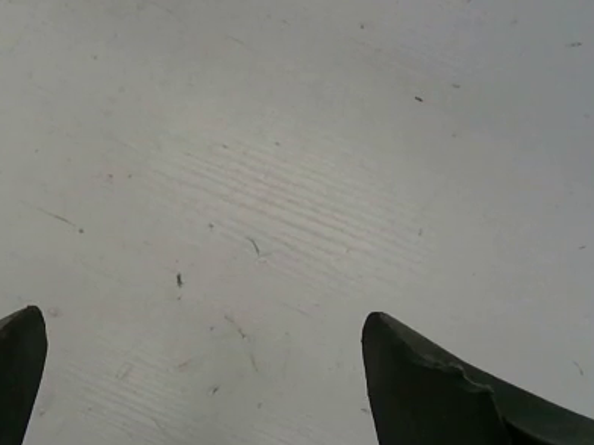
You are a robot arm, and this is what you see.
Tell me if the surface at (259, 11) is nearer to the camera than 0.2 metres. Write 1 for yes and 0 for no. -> 0
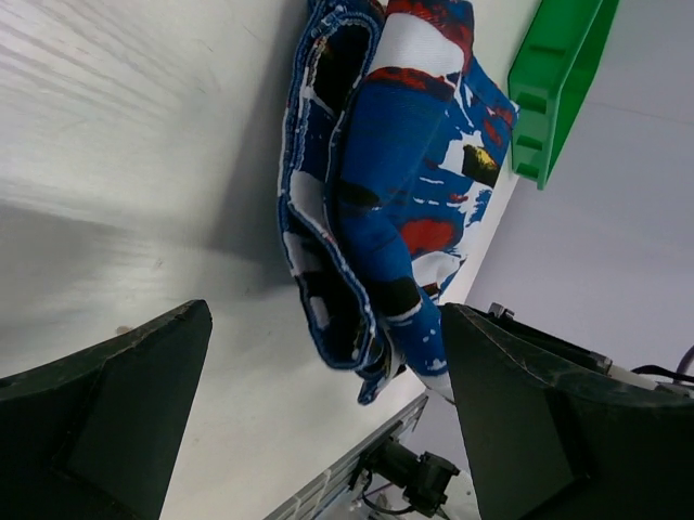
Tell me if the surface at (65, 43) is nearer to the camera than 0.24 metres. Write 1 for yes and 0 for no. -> 1
